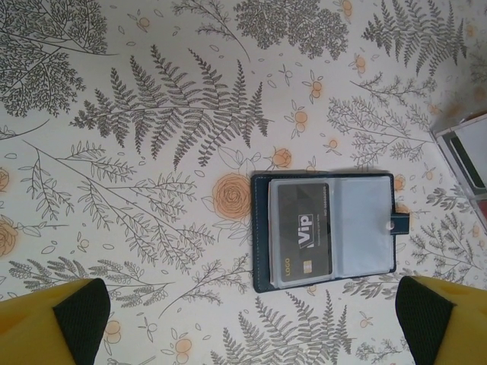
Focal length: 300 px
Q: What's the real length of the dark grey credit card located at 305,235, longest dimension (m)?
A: 0.084 m
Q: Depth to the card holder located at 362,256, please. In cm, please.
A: 28.2 cm
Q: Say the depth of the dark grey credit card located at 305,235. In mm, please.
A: 268 mm
